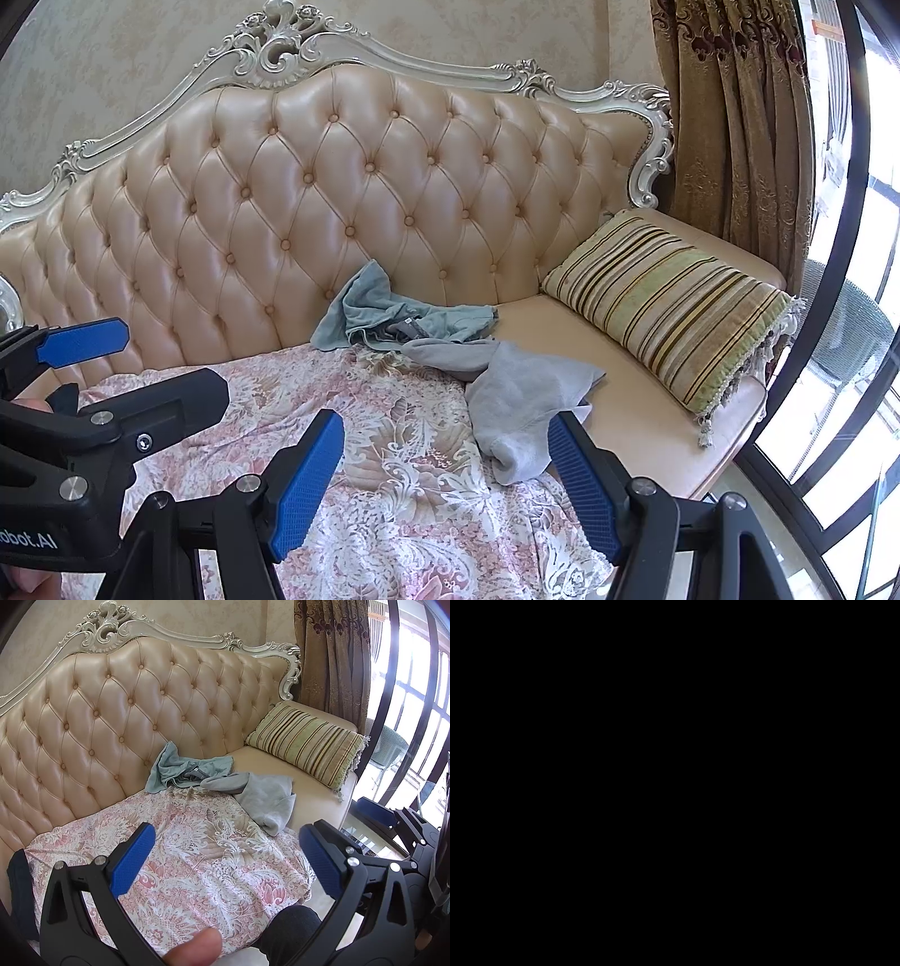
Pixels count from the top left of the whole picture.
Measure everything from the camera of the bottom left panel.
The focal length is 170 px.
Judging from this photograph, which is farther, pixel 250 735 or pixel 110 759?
pixel 250 735

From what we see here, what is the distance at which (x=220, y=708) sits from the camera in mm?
734

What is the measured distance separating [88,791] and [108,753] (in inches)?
6.49

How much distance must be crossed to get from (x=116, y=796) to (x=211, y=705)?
1.778 feet

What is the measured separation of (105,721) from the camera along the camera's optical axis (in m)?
0.467

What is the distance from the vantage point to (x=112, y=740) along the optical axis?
50.3 cm

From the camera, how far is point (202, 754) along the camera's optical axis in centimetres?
77.1

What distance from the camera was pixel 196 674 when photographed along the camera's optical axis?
0.607 meters

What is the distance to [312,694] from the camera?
2.931 ft

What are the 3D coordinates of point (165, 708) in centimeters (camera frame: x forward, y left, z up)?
(58.2, 21.9, 26.0)

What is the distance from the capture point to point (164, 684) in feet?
1.783

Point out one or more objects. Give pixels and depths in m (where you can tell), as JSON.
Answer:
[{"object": "crumpled teal garment", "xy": [179, 768], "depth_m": 0.646}, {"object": "floral seat cover", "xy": [196, 853]}, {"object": "striped cushion", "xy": [306, 740]}, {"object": "dark cloth", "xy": [19, 881]}, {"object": "grey garment", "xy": [263, 797]}, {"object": "glass table", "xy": [366, 842]}]

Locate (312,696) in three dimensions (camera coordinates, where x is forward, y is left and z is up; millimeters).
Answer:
(899, -547, 512)

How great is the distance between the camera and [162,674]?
0.527 metres

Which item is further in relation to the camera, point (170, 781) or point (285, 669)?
point (285, 669)

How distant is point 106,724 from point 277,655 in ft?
3.449

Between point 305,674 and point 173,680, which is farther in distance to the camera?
point 305,674

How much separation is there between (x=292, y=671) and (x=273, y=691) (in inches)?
8.90
